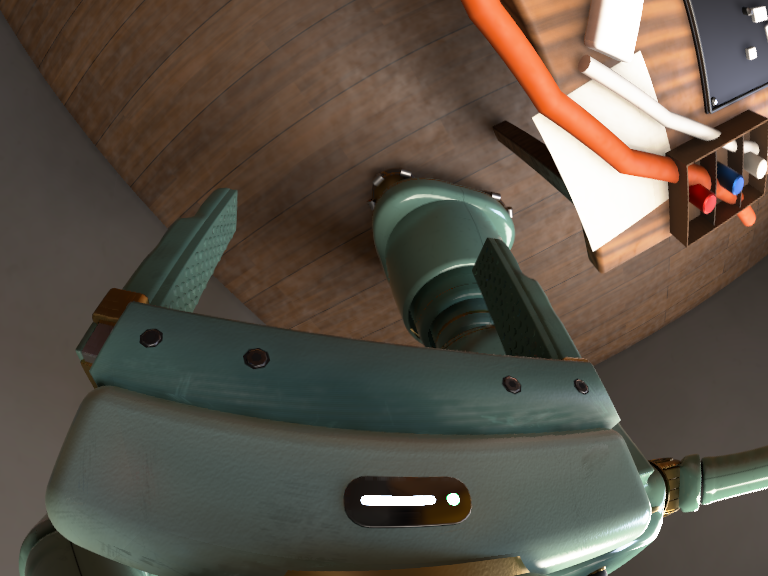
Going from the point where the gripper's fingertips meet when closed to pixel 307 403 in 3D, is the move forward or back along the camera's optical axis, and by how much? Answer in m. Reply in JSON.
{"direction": "back", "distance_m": 0.097}

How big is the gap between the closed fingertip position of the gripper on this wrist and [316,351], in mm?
95

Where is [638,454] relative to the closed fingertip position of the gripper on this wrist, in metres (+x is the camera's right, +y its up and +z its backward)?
(0.404, -0.283, -0.252)

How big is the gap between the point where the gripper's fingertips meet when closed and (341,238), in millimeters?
1203

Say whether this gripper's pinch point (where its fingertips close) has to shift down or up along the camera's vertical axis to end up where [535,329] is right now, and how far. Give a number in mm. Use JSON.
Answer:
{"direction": "down", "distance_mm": 39}

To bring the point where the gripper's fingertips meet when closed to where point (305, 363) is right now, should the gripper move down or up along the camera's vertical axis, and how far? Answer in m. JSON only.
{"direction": "down", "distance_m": 0.038}

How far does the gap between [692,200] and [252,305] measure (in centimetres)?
158.3

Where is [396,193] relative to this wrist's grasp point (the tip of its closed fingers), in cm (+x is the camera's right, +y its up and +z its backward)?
(4.5, 24.4, -82.5)

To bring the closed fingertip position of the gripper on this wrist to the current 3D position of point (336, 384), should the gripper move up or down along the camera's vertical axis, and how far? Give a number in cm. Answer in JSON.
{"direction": "down", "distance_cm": 4.1}

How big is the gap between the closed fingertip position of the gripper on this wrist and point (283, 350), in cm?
9.7

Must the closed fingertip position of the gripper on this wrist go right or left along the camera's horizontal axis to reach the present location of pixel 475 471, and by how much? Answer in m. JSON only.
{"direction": "right", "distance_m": 0.024}

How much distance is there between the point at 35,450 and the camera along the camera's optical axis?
0.466 meters

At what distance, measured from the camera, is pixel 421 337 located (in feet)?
2.733

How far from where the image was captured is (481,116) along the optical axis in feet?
3.478

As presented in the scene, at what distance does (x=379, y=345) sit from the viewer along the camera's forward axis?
6.8 cm

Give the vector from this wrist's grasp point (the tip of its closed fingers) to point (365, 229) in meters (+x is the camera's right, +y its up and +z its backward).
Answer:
(-0.061, 0.196, -1.164)

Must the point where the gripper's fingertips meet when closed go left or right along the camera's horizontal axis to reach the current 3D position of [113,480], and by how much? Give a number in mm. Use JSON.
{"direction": "left", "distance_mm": 28}

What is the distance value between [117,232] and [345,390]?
4.370ft

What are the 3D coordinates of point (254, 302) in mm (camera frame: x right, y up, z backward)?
(-580, -65, -1503)

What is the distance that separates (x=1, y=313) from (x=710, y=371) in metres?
3.161
